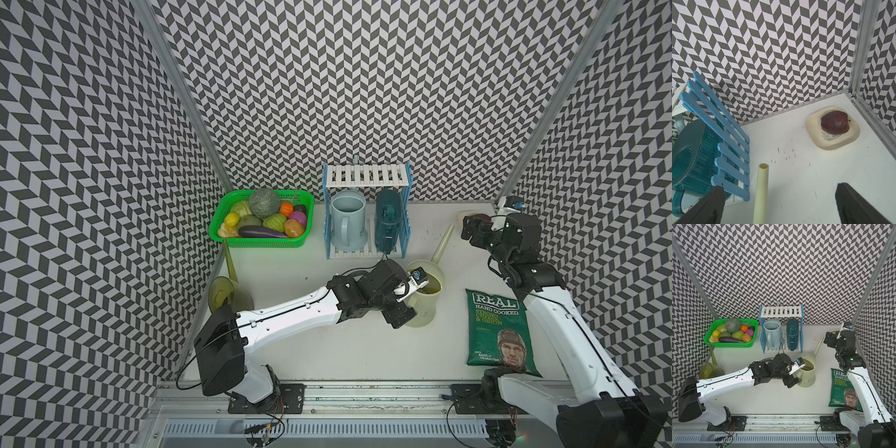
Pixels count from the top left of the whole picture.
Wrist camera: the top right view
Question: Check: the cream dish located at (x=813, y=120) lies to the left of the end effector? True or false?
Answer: false

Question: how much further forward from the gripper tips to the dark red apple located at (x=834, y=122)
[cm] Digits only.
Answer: 26.7

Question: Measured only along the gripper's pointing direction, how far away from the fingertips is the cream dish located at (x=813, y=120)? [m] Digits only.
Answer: 0.347

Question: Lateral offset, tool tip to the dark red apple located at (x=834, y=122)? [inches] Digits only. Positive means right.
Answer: +7.9

